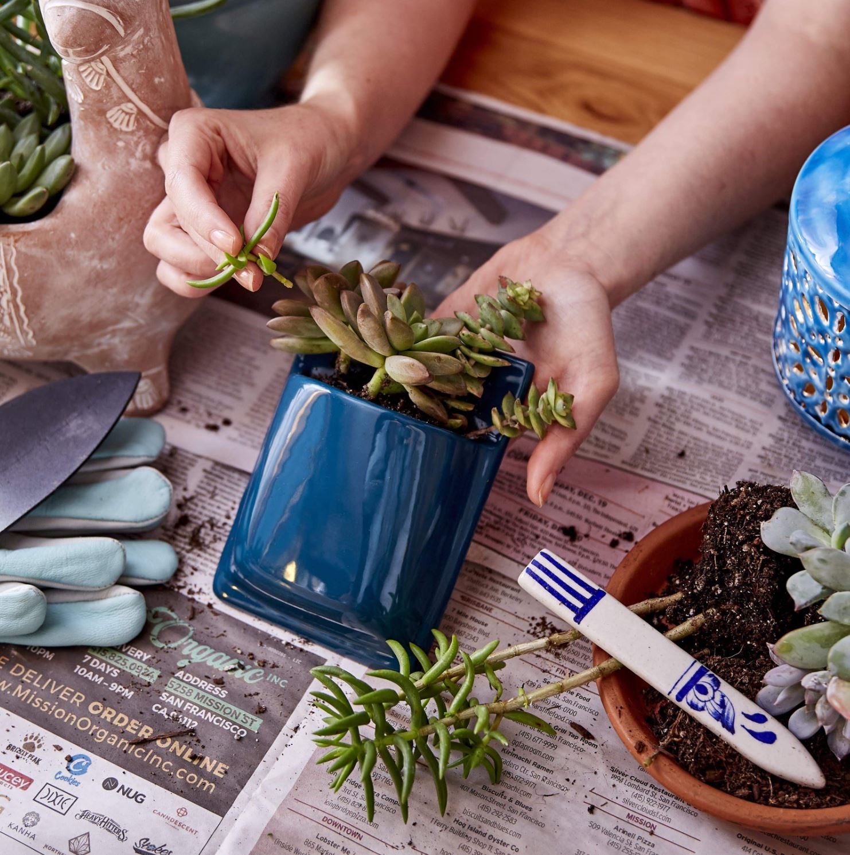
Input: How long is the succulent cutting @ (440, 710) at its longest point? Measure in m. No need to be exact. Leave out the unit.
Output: 0.16
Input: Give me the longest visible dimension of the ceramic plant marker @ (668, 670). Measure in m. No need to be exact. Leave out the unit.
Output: 0.14
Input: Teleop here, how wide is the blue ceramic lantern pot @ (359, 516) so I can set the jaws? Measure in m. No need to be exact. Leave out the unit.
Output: 0.10
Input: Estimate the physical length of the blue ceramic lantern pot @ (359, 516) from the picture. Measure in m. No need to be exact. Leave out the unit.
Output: 0.15
